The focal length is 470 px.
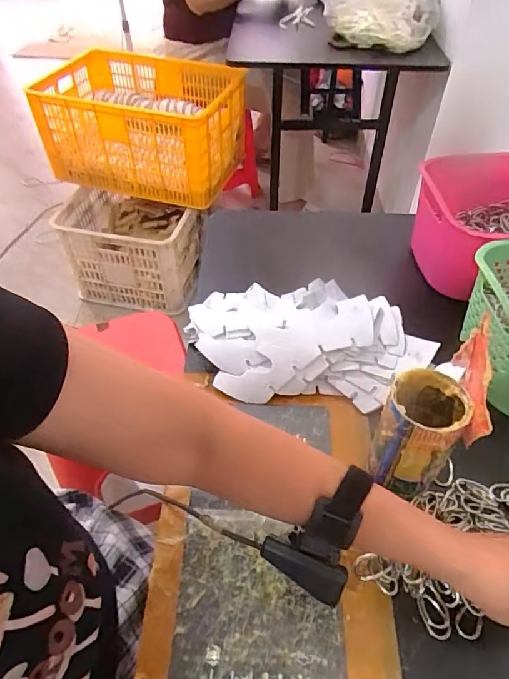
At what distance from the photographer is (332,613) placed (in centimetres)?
39.0

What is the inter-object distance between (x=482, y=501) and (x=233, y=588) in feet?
0.824

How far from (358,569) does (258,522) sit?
9.8cm

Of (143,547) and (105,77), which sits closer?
(143,547)

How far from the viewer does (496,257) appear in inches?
21.76

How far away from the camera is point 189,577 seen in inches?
16.12

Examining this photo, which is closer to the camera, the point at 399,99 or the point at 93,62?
the point at 399,99

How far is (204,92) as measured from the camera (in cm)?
163.1

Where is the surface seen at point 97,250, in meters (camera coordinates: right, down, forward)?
(-0.509, -0.288, 1.508)

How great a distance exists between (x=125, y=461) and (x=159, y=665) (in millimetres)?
174

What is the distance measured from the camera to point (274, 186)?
175.7cm

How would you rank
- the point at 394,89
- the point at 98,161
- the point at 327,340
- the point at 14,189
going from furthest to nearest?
the point at 14,189 > the point at 98,161 > the point at 394,89 > the point at 327,340

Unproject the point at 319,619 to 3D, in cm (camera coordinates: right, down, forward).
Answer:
(5.4, 23.3, 38.8)

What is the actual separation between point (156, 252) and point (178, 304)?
21.2 centimetres

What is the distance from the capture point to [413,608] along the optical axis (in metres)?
0.392

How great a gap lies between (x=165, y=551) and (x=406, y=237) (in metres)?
0.578

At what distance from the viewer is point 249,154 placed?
2105 millimetres

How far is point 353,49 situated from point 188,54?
64.5cm

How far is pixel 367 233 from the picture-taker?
749 millimetres

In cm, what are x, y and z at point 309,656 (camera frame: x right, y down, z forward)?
(4.4, 25.2, 37.1)

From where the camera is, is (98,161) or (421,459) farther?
(98,161)

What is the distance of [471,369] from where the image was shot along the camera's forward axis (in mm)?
424

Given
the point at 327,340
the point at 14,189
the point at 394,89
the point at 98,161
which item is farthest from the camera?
the point at 14,189
